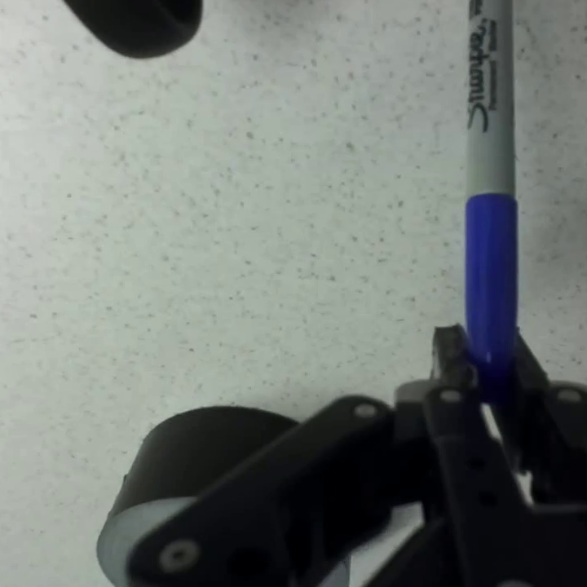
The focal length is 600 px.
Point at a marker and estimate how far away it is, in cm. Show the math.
Position in the image: (489, 100)
Opposite edges: (467, 200), (515, 200)
Size in the image = 515 − 467 = 48 px
Physical size ≈ 1.2 cm
Depth = focal length × physical size / size in the image = 600 × 1.2 / 48 = 15.0 cm
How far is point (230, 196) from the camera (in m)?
0.21
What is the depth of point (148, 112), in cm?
19.7
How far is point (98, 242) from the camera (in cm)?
22.8
